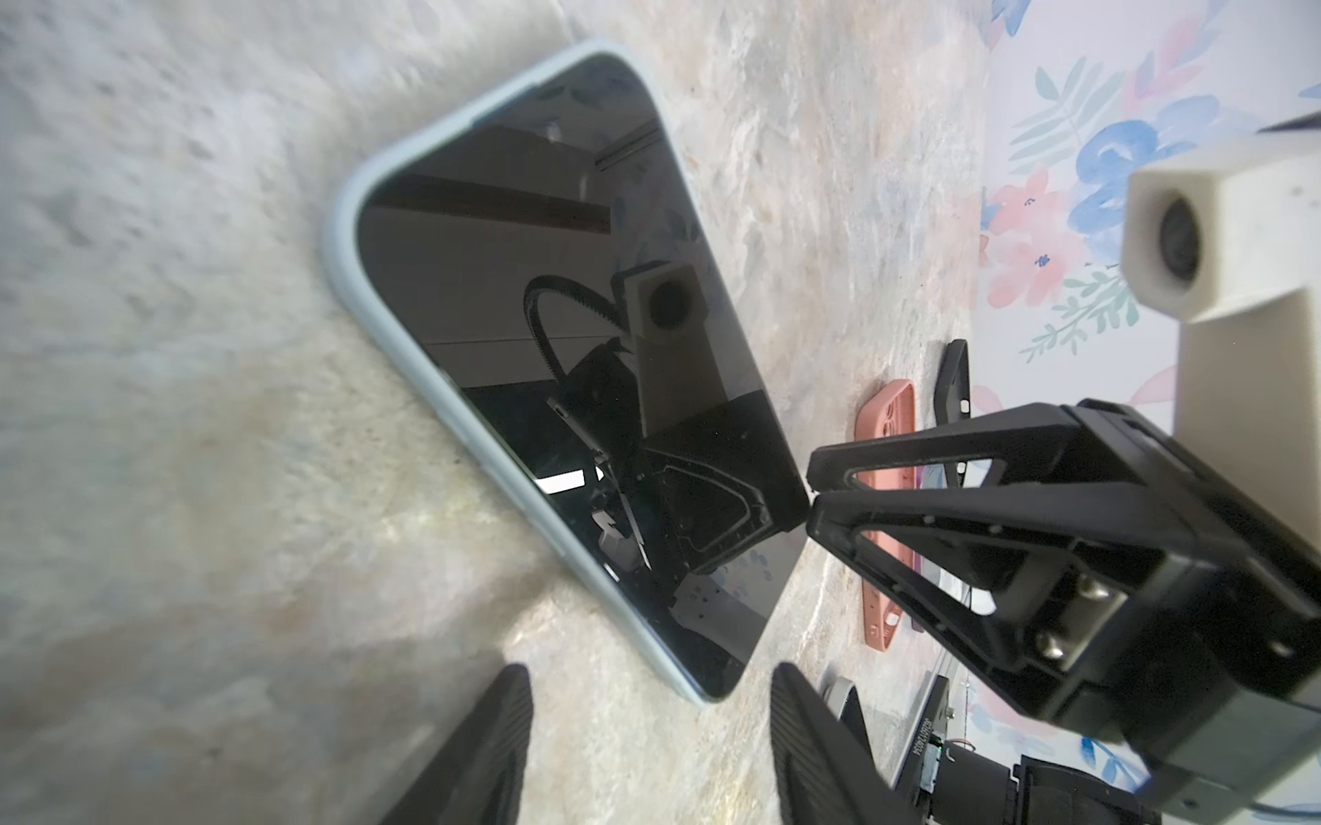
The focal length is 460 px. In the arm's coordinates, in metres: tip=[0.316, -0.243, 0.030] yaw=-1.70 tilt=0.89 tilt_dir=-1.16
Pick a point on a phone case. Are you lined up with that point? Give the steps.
Phone case: at (433, 385)
Going straight down, the gripper lands at: (576, 649)
Offset right in the image ~ -0.035 m
Offset up in the image ~ 0.058 m
Image right, in the arm's axes = (cos(yaw), sin(yaw)) = (cos(-1.70), sin(-1.70)) = (-0.129, -0.992)
Image up, in the arm's axes = (-sin(yaw), cos(yaw)) = (0.992, -0.129)
Move = offset right * image right + offset up * image up = -0.035 * (-0.129, -0.992) + 0.058 * (0.992, -0.129) = (0.062, 0.027) m
Goal = tip + move = (0.316, -0.243) + (0.062, 0.027) = (0.378, -0.216) m
Distance to move = sqrt(0.062**2 + 0.027**2) = 0.068 m
Lined up (within 0.02 m)? 0.068 >= 0.02, so no
